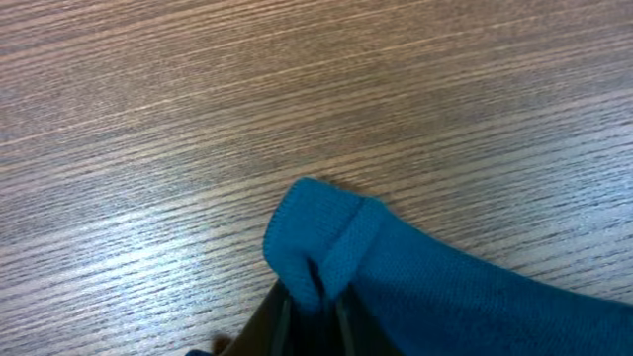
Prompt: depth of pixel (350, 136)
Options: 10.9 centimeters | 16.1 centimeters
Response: 10.9 centimeters

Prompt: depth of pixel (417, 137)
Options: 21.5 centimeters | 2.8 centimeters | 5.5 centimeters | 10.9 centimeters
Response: 10.9 centimeters

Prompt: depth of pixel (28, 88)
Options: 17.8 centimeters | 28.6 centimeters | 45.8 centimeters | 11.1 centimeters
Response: 11.1 centimeters

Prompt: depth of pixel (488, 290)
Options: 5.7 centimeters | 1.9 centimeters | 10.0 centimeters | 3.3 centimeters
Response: 10.0 centimeters

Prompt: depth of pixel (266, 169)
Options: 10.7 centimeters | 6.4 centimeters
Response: 10.7 centimeters

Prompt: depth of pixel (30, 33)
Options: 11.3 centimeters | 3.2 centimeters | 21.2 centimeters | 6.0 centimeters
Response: 11.3 centimeters

